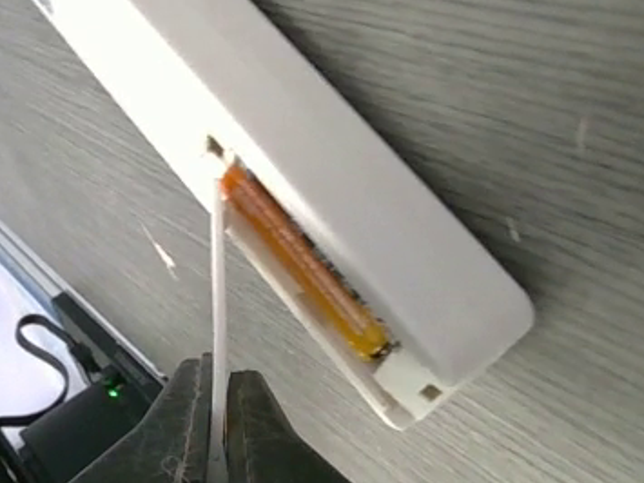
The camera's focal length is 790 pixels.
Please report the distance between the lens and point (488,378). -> It's 14.9 centimeters away.
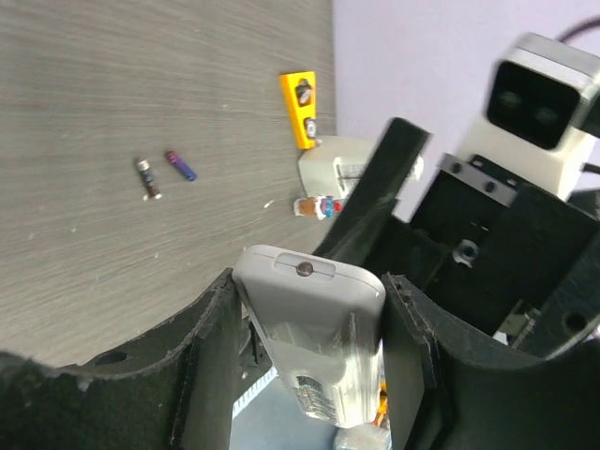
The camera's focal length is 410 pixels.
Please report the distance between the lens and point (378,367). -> It's 14.9 centimeters away.
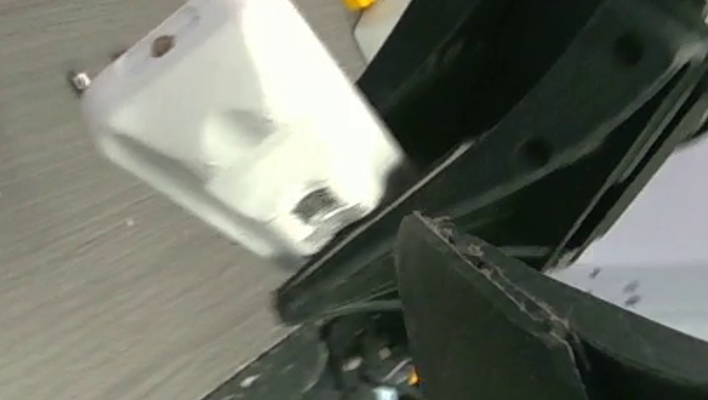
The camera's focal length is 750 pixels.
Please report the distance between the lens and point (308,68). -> It's 14.7 centimeters away.
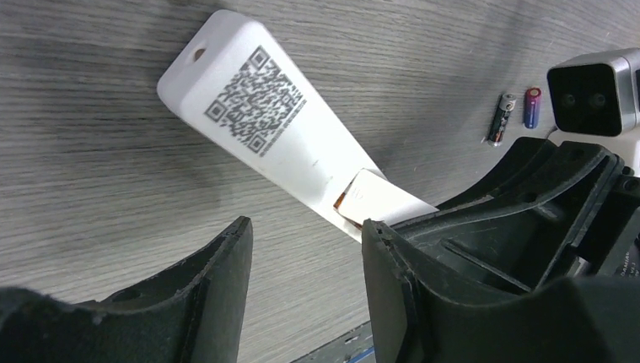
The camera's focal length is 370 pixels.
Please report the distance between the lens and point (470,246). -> It's 17.8 centimeters away.
